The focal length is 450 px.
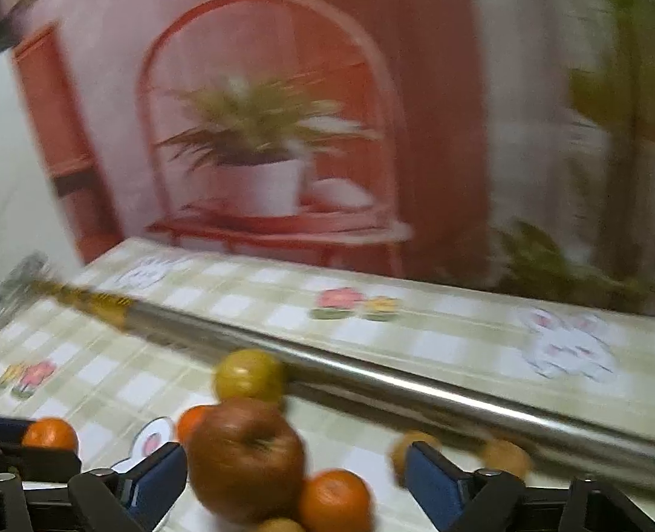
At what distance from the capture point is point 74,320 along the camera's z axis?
1.550 ft

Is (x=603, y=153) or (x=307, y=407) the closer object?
(x=307, y=407)

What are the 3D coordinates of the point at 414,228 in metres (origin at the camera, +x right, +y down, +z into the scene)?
(0.122, -0.054, 0.633)

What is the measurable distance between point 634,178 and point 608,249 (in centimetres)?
10.5

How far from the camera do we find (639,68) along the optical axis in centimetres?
39.4

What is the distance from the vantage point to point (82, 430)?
0.32m

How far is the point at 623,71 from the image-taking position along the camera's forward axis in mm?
406

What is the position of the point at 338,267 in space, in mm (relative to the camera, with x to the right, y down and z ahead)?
(18, 2, 700)

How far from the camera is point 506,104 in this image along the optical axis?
0.49 meters

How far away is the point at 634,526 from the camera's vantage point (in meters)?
0.06

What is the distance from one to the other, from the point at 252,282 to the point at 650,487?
1.335ft

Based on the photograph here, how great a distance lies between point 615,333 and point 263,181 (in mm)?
522

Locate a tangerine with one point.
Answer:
[334, 504]

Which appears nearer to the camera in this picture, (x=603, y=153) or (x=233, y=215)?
(x=603, y=153)

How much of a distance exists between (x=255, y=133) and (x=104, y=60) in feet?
1.09

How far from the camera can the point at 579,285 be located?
0.55 meters

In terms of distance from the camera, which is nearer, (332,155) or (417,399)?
(417,399)

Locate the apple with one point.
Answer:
(247, 468)

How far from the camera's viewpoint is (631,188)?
1.531 ft
